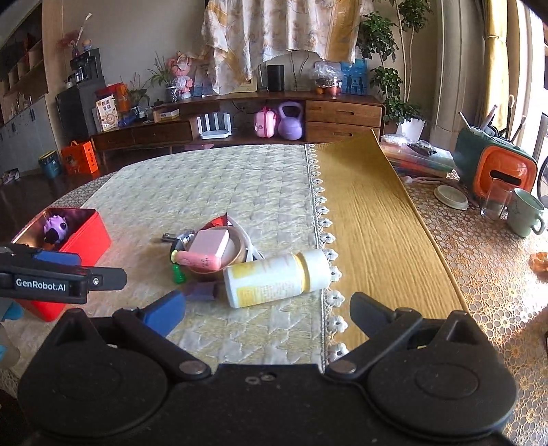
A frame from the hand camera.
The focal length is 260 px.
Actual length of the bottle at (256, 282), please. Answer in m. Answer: 0.104
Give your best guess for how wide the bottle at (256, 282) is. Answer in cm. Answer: 4.2
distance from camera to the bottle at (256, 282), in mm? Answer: 241
